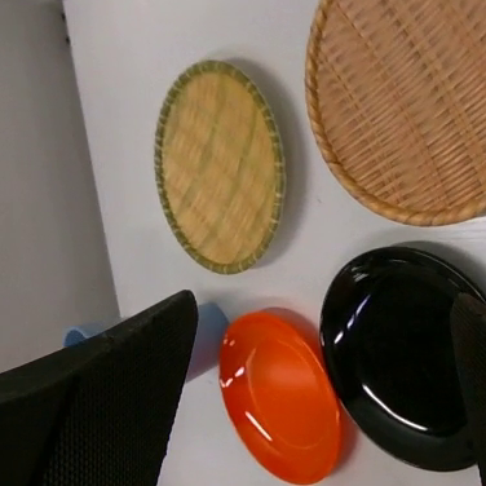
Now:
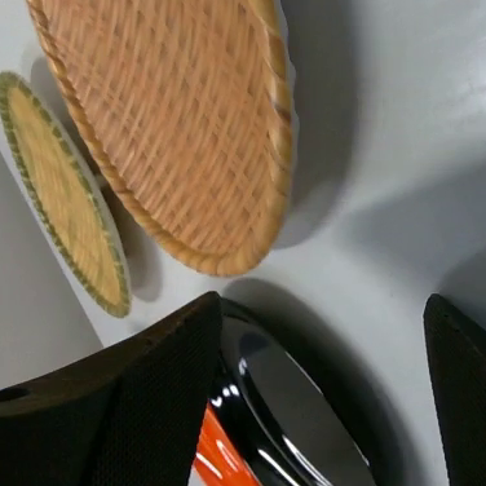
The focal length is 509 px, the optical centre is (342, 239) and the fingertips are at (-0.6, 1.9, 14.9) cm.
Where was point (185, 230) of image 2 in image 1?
[394, 195]
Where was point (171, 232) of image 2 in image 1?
[376, 195]
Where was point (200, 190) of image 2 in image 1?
[424, 169]
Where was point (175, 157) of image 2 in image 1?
[401, 145]
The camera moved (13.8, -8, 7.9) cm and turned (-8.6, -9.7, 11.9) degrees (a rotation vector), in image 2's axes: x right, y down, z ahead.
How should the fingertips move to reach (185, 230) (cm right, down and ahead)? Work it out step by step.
Match in image 1: (394, 195)
Lens distortion: small
With the camera's turn undone = (394, 195) rotated by (8.6, 9.7, -11.9) degrees = (466, 94)
Shift in x = 466 - 185 = 281 px
Pixels from centre = 466 - 342 = 124 px
Depth = (focal length * move right - pixels from centre * move ahead) / shift = (509 * 13.8 - 124 * 7.9) / 281 = (7024.2 - 979.6) / 281 = 6044.6 / 281 = 21.5 cm
Right of the camera = (x - centre x) * depth / focal length = (185 - 342) * 21.5 / 509 = -6.6 cm
Down from the camera = (y - centre y) * depth / focal length = (230 - 239) * 21.5 / 509 = -0.4 cm
Offset = (right, down, depth) - fingertips = (-6.6, -0.4, 21.5) - (-0.6, 1.9, 14.9) = (-6.0, -2.3, 6.6) cm
Is that point where the fingertips would close? no
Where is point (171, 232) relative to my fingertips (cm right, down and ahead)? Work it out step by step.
Match in image 1: (376, 195)
Lens distortion: small
With the camera's turn undone = (376, 195) rotated by (8.6, 9.7, -11.9) degrees = (447, 99)
Shift in x = 447 - 171 = 276 px
Pixels from centre = 447 - 342 = 105 px
Depth = (focal length * move right - pixels from centre * move ahead) / shift = (509 * 13.8 - 105 * 7.9) / 276 = (7024.2 - 829.5) / 276 = 6194.7 / 276 = 22.4 cm
Right of the camera = (x - centre x) * depth / focal length = (171 - 342) * 22.4 / 509 = -7.5 cm
Down from the camera = (y - centre y) * depth / focal length = (232 - 239) * 22.4 / 509 = -0.3 cm
Offset = (right, down, depth) - fingertips = (-7.5, -0.3, 22.4) - (-0.6, 1.9, 14.9) = (-6.9, -2.2, 7.5) cm
Is that point where the fingertips would close? no
